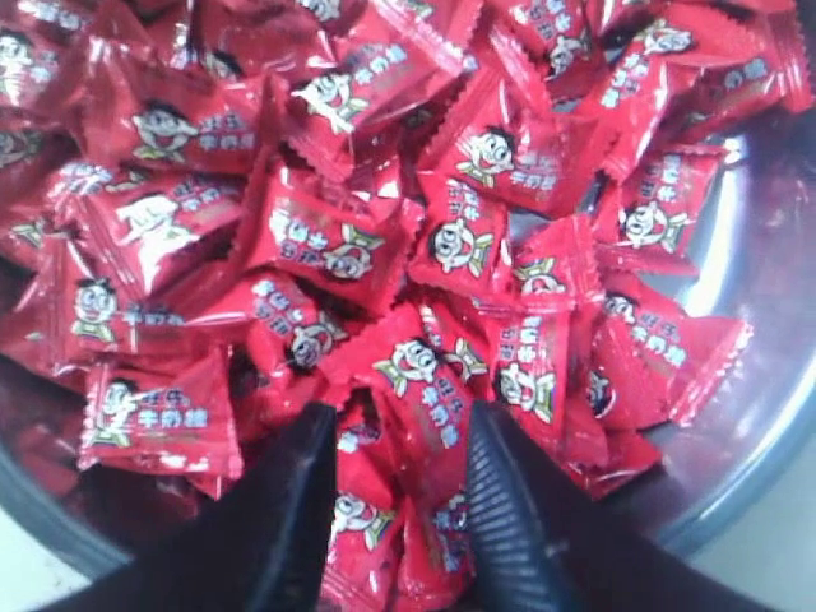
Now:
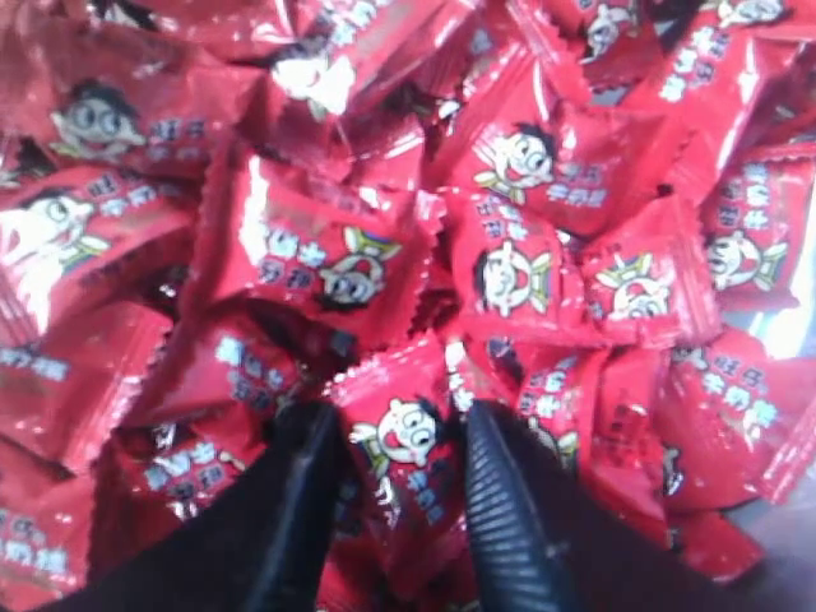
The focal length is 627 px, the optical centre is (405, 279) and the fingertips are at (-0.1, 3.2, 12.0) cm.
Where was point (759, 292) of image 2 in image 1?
[664, 253]
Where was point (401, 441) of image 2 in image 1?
[412, 365]
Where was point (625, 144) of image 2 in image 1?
[568, 141]
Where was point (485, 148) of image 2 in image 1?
[464, 144]
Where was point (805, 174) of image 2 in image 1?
[708, 166]
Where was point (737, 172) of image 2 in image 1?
[658, 157]
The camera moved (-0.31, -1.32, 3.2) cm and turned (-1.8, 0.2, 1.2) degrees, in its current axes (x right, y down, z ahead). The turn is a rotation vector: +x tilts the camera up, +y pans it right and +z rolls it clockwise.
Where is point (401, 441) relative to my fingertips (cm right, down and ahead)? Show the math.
Same point in image 1: (412, 365)
Lens distortion: small
With the camera's turn undone = (412, 365) rotated by (1.8, -0.2, -1.2) degrees = (411, 345)
Shift in y = 345 - 441 = -96 px
Pixels from centre = 345 - 279 = 66 px
Depth = (focal length * move down - pixels from centre * move ahead) / shift = (627 * (-1.32) - 66 * 3.2) / (-96) = (-827.64 - 211.2) / (-96) = -1038.84 / (-96) = 10.8 cm
Right of the camera = (x - centre x) * depth / focal length = (401 - 405) * 10.8 / 627 = -0.1 cm
Down from the camera = (y - centre y) * depth / focal length = (441 - 279) * 10.8 / 627 = 2.8 cm
Offset = (right, down, depth) - fingertips = (-0.1, 2.8, 10.8) - (-0.1, 3.2, 12.0) = (0.0, -0.4, -1.2) cm
Between the fingers? yes
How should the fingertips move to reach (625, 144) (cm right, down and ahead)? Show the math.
Same point in image 1: (568, 141)
Lens distortion: small
With the camera's turn undone = (568, 141) rotated by (1.8, -0.2, -1.2) degrees = (564, 117)
Shift in x = 564 - 625 = -61 px
Pixels from centre = 564 - 405 = 159 px
Depth = (focal length * move right - pixels from centre * move ahead) / shift = (627 * (-0.31) - 159 * 3.2) / (-61) = (-194.37 - 508.8) / (-61) = -703.17 / (-61) = 11.5 cm
Right of the camera = (x - centre x) * depth / focal length = (625 - 405) * 11.5 / 627 = 4.0 cm
Down from the camera = (y - centre y) * depth / focal length = (144 - 279) * 11.5 / 627 = -2.5 cm
Offset = (right, down, depth) - fingertips = (4.0, -2.5, 11.5) - (-0.1, 3.2, 12.0) = (4.1, -5.7, -0.5) cm
Between the fingers? no
